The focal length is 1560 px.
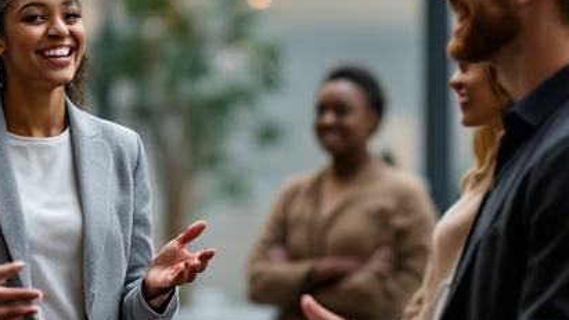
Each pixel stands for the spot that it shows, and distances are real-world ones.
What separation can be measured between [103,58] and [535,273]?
29.8 feet

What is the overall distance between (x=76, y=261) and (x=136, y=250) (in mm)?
188

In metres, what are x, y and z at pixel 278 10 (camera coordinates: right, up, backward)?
(-0.04, 1.09, -11.47)

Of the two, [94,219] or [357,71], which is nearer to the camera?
[94,219]

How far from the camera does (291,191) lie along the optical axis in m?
5.34

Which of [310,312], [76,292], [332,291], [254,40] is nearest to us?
[310,312]

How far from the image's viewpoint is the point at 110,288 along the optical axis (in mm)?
3024

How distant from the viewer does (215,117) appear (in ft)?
36.2

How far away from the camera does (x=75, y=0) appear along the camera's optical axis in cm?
318

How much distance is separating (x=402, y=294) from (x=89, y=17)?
22.3 ft

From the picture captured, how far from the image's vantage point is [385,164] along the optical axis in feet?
17.5

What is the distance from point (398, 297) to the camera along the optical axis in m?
4.94

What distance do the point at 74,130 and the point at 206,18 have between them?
8.16 meters

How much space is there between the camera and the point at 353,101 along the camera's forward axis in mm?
5158

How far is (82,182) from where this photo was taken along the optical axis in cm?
308

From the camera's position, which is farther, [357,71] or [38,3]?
[357,71]

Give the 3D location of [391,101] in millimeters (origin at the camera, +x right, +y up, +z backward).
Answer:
(763, 418, -11336)

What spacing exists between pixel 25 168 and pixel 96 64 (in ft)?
25.9

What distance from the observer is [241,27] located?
11.2 m

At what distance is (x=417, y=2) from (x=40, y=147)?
860 cm

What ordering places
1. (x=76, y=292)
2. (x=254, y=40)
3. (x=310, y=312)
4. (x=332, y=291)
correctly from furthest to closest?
(x=254, y=40) → (x=332, y=291) → (x=76, y=292) → (x=310, y=312)

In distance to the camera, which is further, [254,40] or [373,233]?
[254,40]

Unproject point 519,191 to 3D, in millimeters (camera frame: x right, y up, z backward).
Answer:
(323, -44, -2188)
